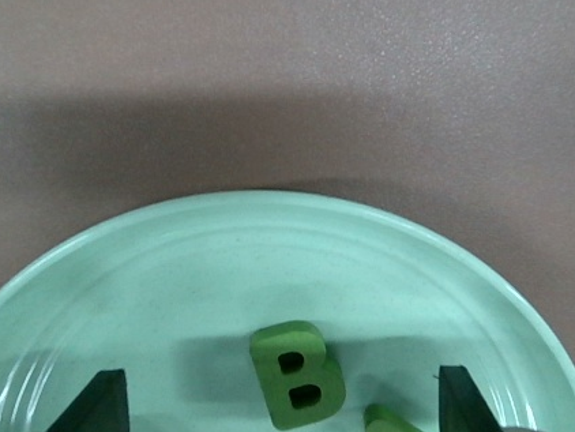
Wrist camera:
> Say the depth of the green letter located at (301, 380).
6 in
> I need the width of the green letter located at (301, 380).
1 in
